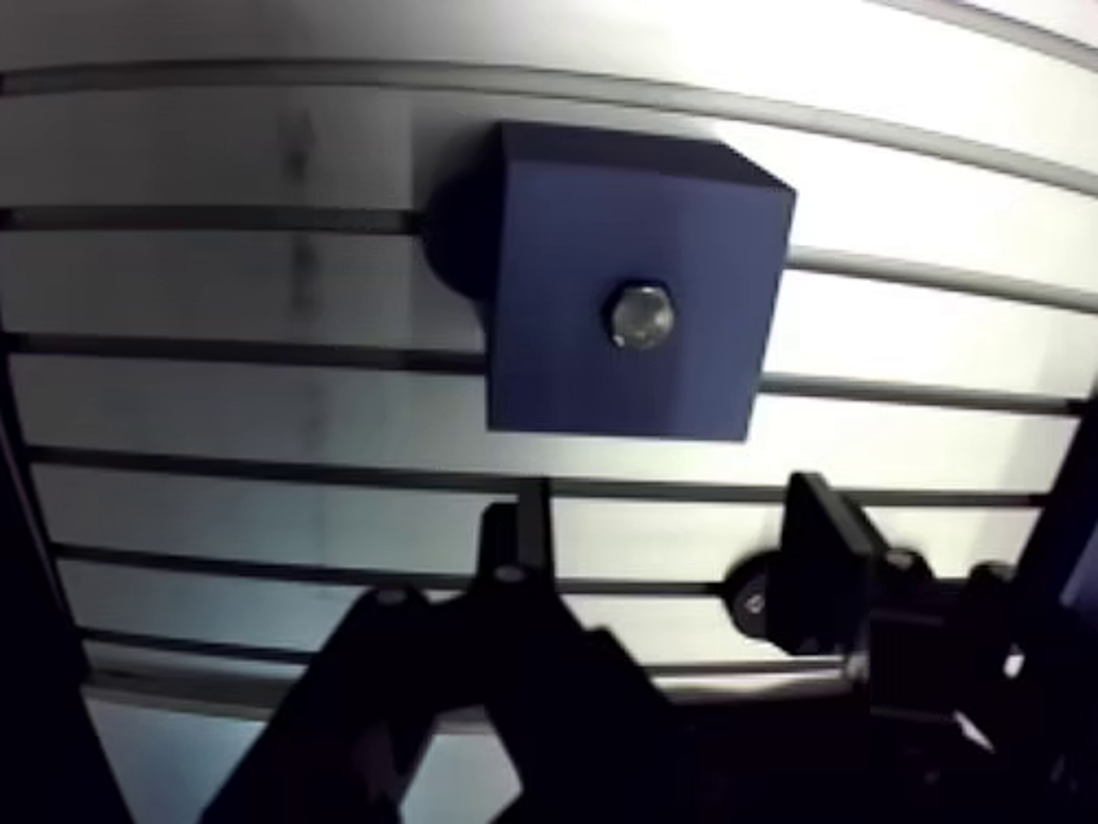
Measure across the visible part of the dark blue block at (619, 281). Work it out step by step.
True size ≈ 7.4 cm
Endpoints: (493, 275), (775, 289)
Apparent size = √((775 − 493)² + (289 − 275)²) = 282 px
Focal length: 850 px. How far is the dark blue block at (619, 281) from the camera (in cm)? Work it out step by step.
Depth = focal length × true size / apparent size = 850 × 7.4 / 282 = 22.3 cm
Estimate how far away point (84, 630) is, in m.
0.35
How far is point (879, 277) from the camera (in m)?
0.29
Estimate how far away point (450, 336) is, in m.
0.29
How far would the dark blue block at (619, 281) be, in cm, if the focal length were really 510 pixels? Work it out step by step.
Depth = focal length × true size / apparent size = 510 × 7.4 / 282 = 13.4 cm
